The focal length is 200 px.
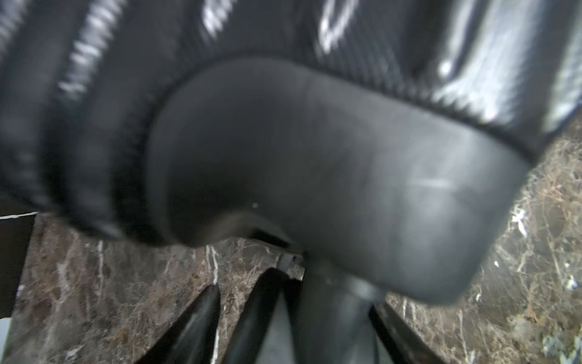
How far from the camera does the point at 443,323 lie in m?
0.221

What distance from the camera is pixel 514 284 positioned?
0.703 ft

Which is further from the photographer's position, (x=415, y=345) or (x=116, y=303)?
(x=116, y=303)

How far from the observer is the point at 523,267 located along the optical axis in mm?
214

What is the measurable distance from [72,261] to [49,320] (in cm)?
8.8

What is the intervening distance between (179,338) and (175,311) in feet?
0.859

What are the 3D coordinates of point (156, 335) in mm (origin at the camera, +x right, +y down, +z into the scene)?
(-172, 195, 269)

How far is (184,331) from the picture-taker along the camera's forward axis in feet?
0.213

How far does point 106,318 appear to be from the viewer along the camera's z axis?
28.3 centimetres

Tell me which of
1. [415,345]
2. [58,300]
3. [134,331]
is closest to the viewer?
[415,345]

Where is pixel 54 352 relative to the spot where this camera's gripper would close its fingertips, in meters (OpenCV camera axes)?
(-0.334, 0.186, 0.197)

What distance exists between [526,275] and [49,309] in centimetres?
61.3

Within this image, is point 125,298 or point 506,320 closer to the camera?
point 506,320

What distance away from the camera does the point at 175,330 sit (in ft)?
0.217

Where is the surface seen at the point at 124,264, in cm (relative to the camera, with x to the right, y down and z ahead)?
(-22.6, 11.4, 28.4)

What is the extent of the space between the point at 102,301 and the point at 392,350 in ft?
1.259

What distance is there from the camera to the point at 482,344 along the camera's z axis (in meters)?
0.215

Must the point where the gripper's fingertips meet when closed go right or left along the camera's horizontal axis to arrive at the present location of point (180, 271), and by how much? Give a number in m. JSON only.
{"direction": "left", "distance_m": 0.141}

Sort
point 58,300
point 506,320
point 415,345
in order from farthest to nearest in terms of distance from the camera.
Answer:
point 58,300 > point 506,320 > point 415,345

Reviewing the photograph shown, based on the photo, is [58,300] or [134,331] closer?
[134,331]

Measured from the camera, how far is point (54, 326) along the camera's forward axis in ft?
0.969

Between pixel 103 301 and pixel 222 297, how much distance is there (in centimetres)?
17.8

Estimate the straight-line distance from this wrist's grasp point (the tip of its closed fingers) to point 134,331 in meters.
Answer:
0.308

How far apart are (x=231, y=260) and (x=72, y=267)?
0.248 meters

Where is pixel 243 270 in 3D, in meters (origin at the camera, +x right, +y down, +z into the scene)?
(-0.055, 0.110, 0.257)

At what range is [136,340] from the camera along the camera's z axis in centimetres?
27.3

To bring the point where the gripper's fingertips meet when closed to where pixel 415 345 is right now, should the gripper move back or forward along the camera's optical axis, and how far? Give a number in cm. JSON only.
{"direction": "back", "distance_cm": 3.6}
